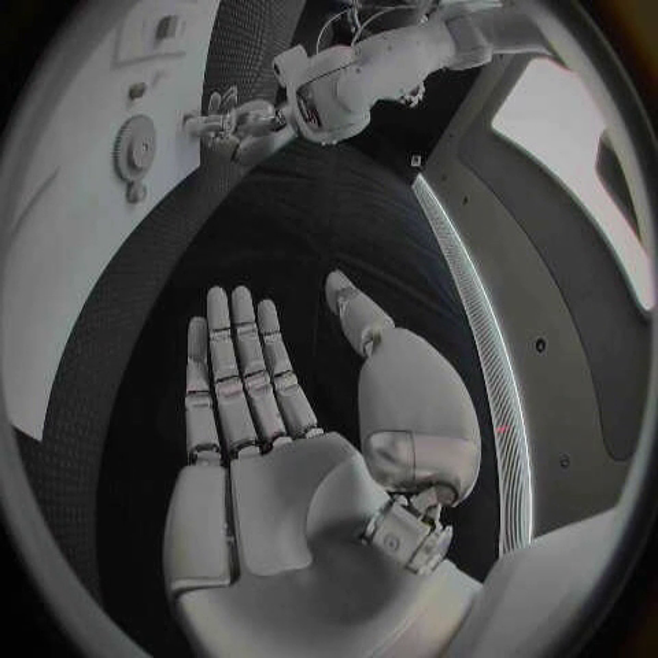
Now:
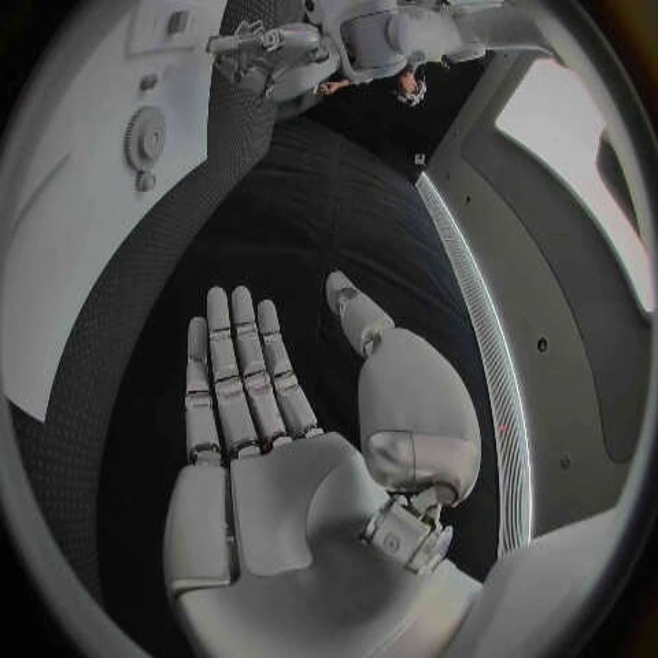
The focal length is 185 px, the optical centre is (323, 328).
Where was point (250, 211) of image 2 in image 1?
[246, 216]
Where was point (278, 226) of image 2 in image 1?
[275, 231]
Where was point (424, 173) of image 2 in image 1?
[420, 175]
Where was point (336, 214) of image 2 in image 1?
[333, 218]
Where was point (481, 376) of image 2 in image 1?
[480, 377]
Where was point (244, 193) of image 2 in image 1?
[241, 198]
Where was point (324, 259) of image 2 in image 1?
[322, 262]
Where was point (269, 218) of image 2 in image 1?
[265, 223]
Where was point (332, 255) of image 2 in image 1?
[330, 258]
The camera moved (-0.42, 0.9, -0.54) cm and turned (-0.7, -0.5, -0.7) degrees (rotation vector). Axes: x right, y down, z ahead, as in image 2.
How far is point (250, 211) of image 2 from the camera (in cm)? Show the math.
In image 1: (246, 216)
Lens distortion: too large to triangulate
Depth by eye ≈ 92.2 cm
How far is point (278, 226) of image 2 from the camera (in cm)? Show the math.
In image 1: (275, 231)
Lens distortion: too large to triangulate
Depth by eye ≈ 94.8 cm
